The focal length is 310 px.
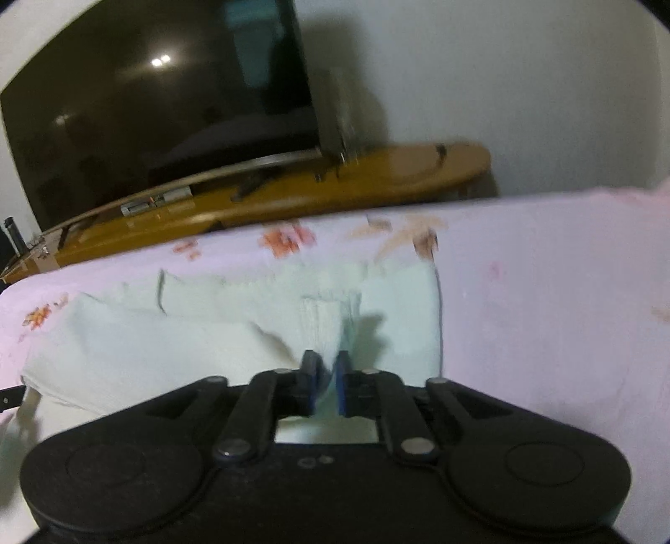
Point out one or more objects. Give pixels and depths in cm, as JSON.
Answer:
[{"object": "garment", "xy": [331, 322], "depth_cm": 16.2}]

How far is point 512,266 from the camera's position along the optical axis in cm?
24.9

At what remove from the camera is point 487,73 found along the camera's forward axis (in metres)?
0.74

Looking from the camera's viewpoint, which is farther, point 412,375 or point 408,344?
point 408,344

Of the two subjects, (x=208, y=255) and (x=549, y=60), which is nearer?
(x=208, y=255)

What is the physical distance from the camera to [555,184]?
3.056 ft

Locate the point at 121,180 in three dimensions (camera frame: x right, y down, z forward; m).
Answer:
(-0.630, -0.321, 0.778)

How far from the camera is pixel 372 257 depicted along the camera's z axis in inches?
11.46

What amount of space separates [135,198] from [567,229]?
1041 mm

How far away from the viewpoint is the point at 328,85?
28.36 inches

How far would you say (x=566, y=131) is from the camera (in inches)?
31.51

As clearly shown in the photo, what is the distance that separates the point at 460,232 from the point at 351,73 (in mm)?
676

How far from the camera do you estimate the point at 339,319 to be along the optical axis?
0.16m

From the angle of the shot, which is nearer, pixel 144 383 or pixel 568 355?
pixel 568 355

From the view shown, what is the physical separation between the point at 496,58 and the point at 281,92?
721 millimetres

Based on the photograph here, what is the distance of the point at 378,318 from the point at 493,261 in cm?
12.9

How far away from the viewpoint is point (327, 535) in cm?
3.5

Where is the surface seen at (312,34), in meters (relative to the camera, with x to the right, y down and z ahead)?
(-0.040, -0.764, 0.728)
